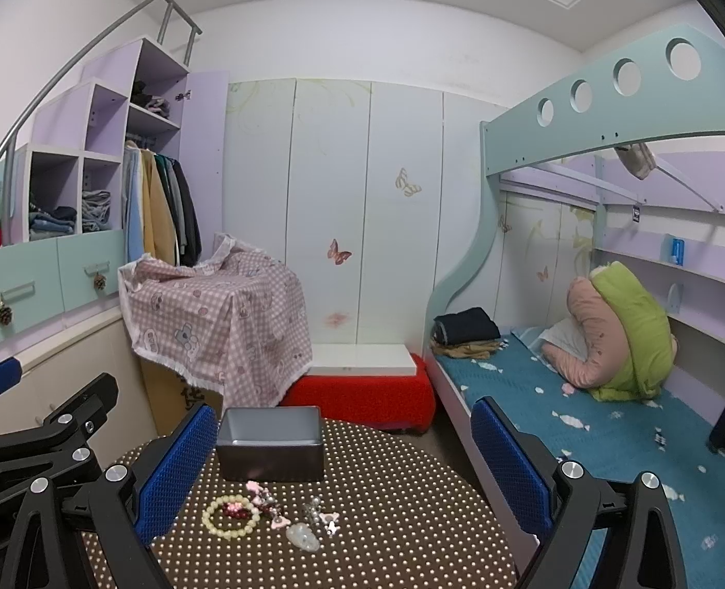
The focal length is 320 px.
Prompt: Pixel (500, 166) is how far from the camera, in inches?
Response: 55.3 inches.

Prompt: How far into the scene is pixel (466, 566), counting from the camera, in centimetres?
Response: 24.0 centimetres.

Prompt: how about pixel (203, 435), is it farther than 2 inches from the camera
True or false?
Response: True.

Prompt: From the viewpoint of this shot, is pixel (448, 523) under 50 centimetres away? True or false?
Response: True.

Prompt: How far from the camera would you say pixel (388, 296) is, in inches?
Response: 68.2 inches.

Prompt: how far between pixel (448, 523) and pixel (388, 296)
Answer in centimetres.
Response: 145.1 centimetres.

